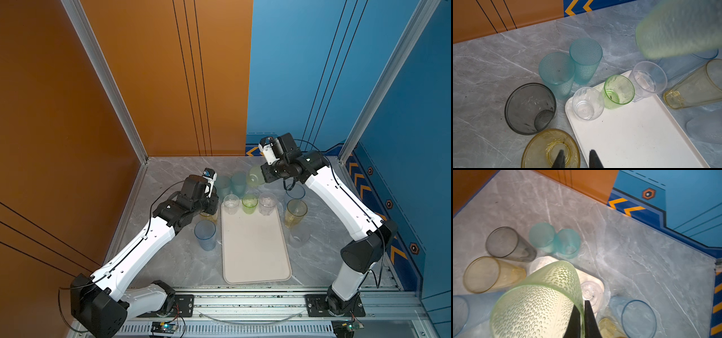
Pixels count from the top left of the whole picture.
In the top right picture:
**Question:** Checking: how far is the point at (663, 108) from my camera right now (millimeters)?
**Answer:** Around 365 millimeters.

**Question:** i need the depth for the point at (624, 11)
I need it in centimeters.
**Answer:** Looks like 55 centimeters.

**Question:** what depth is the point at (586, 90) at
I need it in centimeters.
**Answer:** Around 30 centimeters.

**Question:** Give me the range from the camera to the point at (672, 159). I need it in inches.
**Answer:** Roughly 12 inches.

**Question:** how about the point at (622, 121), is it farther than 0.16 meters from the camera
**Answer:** yes

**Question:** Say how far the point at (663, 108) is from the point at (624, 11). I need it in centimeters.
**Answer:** Somewhere around 42 centimeters.

